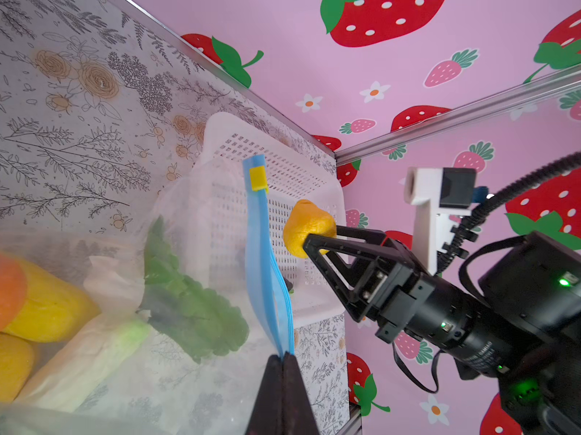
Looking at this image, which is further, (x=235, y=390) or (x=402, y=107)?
(x=402, y=107)

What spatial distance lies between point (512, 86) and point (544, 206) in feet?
0.848

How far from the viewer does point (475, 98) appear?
61.3 cm

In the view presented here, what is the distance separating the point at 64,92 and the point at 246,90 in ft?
1.056

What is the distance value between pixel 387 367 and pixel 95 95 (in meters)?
0.828

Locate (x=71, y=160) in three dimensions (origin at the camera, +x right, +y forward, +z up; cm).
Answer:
(-24.4, 26.5, 6.0)

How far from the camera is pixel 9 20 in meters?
0.244

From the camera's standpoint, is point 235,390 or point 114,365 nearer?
point 114,365

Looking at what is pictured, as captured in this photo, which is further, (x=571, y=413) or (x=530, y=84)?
(x=530, y=84)

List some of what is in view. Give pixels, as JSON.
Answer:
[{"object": "blue zipper", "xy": [265, 256]}]

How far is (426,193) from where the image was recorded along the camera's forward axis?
21.1 centimetres

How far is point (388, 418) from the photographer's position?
65.4cm

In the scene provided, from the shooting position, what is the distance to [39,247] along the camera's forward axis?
234 millimetres

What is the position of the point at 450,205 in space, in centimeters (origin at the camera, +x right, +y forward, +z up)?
(13.4, 20.9, 0.9)

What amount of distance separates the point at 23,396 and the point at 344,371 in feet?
2.178

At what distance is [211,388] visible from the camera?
0.353m

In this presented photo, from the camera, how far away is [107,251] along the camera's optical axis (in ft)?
0.912

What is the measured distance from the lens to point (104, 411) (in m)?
0.247
